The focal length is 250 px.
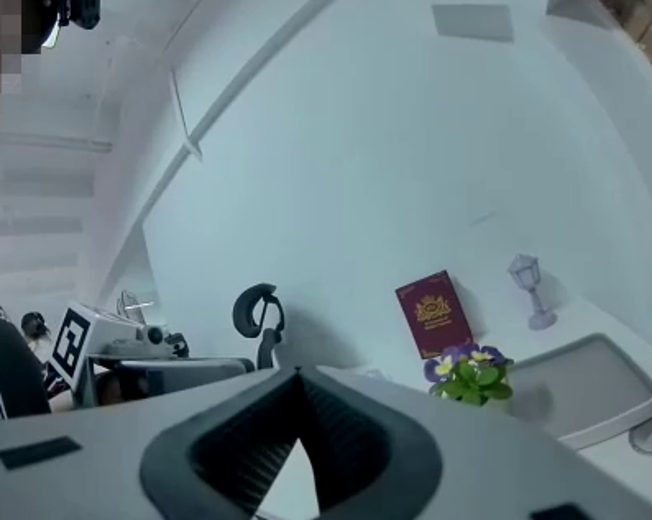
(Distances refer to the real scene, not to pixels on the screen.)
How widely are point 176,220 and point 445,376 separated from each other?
1.595 m

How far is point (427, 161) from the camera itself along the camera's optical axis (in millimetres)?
662

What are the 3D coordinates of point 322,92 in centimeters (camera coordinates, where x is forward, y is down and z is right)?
(79.2, -61.7, -0.3)

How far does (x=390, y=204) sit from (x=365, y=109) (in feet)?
1.090

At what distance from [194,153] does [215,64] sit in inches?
19.97

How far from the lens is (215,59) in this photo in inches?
39.07

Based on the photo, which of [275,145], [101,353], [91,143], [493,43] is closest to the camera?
[101,353]

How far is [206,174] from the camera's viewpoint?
1183 mm

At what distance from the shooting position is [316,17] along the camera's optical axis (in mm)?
749

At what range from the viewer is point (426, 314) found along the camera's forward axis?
2.174ft

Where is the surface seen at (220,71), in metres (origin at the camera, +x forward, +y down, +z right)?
(0.980, -0.960, -0.526)

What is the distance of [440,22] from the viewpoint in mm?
497

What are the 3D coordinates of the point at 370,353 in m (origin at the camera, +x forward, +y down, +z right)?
(0.825, 0.319, 0.152)

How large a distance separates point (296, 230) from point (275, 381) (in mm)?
845

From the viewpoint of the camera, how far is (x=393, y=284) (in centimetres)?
76.3

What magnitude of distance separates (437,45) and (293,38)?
62.5cm

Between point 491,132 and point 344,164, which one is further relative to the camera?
point 344,164

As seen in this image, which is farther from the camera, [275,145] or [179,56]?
[179,56]

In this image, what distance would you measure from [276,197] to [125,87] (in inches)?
82.88

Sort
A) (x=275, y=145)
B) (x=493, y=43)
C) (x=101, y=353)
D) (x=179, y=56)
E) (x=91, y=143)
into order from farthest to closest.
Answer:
(x=91, y=143) > (x=179, y=56) > (x=275, y=145) > (x=493, y=43) > (x=101, y=353)

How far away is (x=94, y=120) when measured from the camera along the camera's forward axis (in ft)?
5.155

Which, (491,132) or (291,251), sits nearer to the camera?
(491,132)

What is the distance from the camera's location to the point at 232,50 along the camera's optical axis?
0.927 meters
